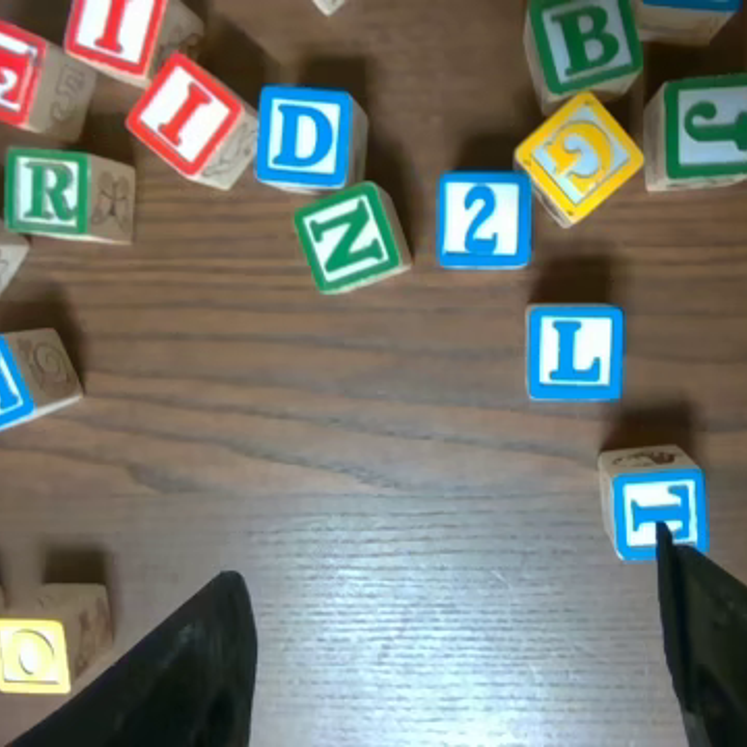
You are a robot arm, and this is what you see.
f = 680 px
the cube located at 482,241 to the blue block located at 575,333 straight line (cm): 4
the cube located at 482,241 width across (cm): 3
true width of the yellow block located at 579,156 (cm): 3
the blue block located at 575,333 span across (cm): 3
